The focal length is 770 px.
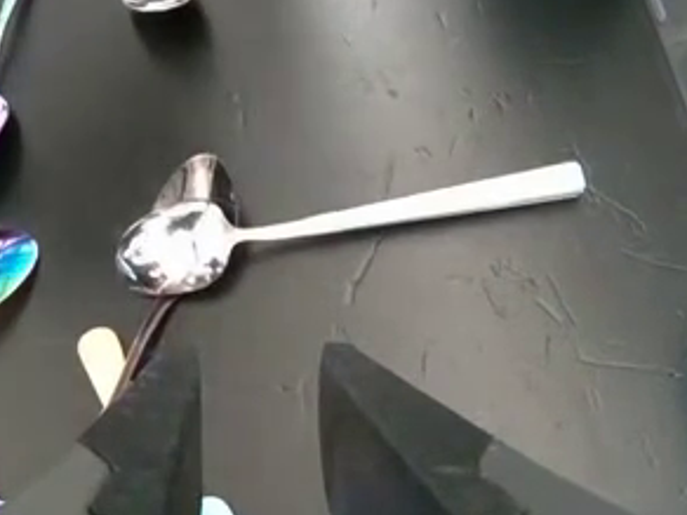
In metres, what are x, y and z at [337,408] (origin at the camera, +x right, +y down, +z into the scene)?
(-0.001, 0.018, 0.094)

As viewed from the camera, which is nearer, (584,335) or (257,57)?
(584,335)

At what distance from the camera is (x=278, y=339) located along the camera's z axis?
0.284 m

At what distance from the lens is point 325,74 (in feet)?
1.107

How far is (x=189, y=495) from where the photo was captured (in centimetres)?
8.6

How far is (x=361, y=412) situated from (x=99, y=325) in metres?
0.230

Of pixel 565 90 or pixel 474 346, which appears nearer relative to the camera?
pixel 474 346

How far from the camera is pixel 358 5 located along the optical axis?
1.155ft

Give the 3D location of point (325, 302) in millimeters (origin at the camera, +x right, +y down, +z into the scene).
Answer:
(-8, 17, 290)

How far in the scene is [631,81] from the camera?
0.320 m

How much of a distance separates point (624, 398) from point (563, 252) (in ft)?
0.178

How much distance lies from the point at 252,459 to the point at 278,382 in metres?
0.029

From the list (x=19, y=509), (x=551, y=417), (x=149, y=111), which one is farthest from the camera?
(x=149, y=111)

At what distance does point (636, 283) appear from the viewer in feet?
0.930

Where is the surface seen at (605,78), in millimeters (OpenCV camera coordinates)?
(98, -69, 322)

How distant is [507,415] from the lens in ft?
0.874

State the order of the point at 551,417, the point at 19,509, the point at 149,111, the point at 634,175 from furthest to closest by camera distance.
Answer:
the point at 149,111
the point at 634,175
the point at 551,417
the point at 19,509

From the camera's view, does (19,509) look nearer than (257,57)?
Yes

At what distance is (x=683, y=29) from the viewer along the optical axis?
0.327 m

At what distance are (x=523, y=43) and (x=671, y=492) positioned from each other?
0.180 metres

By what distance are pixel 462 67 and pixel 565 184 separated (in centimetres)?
7.0

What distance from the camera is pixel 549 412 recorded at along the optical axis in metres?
0.266

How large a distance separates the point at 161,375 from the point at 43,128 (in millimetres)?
286
